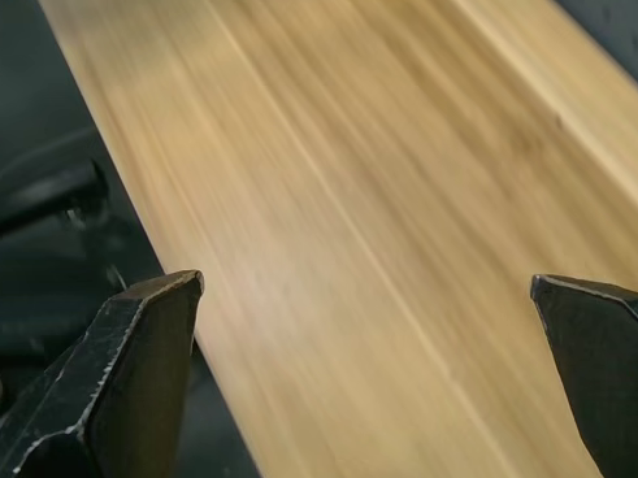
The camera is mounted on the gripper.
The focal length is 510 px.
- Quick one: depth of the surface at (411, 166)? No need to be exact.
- about 27 centimeters
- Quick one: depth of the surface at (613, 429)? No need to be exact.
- about 8 centimeters
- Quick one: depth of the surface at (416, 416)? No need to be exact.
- about 22 centimeters
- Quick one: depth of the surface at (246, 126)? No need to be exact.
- about 29 centimeters
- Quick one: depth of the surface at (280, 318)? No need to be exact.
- about 24 centimeters
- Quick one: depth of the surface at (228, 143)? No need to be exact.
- about 28 centimeters
